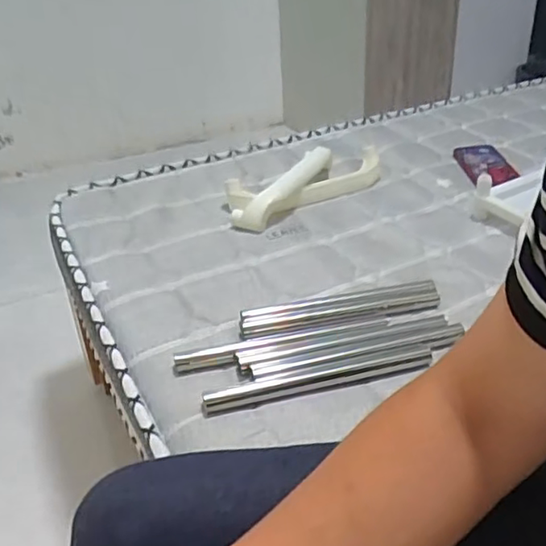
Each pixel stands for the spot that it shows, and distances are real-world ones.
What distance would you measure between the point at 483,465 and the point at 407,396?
57 mm

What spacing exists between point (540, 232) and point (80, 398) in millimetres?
1091

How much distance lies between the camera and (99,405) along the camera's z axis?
4.002 ft

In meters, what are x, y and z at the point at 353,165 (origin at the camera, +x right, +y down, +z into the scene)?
(0.153, -0.203, 1.158)

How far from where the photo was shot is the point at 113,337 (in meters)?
0.73

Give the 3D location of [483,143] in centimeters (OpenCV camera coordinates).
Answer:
(41.8, -25.6, 120.1)

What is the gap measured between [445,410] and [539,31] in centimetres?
255.2

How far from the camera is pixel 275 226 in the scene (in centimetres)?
94.7

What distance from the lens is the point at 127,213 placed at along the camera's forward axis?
3.355 feet

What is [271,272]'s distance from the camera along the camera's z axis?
0.85 m

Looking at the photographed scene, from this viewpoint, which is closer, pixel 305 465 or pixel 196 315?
pixel 305 465

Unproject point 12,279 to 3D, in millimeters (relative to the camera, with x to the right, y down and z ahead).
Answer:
(-648, 15, 1575)

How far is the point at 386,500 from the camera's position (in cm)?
34.0

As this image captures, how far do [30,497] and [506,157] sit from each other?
1043 millimetres

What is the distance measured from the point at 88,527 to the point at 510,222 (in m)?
0.76

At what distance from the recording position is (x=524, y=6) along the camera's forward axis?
2505mm

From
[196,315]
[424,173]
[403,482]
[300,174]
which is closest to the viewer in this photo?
[403,482]

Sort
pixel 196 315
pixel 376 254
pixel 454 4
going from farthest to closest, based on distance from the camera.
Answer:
pixel 454 4
pixel 376 254
pixel 196 315

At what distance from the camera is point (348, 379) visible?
2.141ft

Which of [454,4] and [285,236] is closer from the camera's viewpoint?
[285,236]

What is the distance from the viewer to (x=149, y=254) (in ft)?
2.94

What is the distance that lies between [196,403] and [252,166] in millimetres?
646

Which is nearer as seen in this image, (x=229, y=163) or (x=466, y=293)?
(x=466, y=293)
